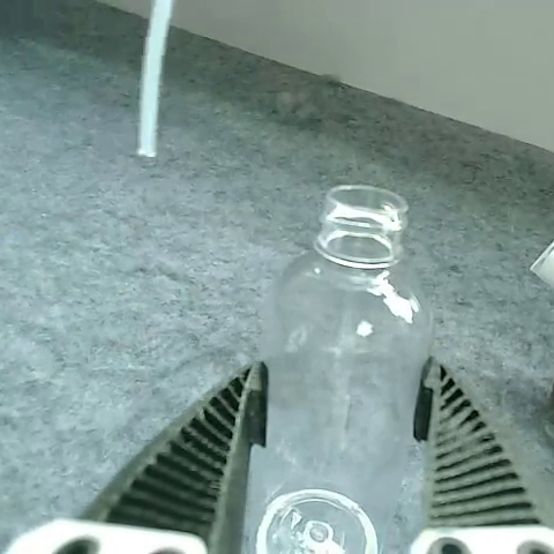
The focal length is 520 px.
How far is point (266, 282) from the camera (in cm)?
28.5
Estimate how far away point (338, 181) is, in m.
0.365
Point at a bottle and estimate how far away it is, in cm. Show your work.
Position in the image: (346, 322)
Edges: (267, 365), (420, 380)
Size in the image = √((420 - 267)² + (380 - 365)²) = 154 px
Actual size ≈ 3.8 cm
Depth = focal length · actual size / size in the image = 520 · 3.8 / 154 = 12.8 cm
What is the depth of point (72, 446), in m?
0.207
